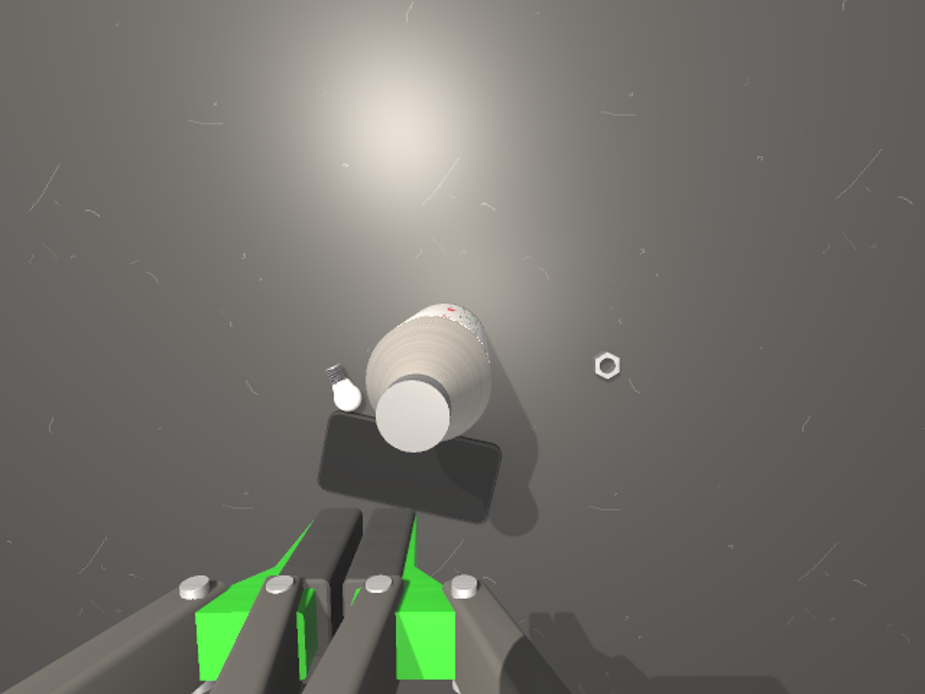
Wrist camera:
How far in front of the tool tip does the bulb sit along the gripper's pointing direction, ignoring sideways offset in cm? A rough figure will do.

27 centimetres

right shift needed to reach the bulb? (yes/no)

no

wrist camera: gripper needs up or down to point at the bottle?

up

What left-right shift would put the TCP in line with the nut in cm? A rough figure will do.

14 centimetres to the right

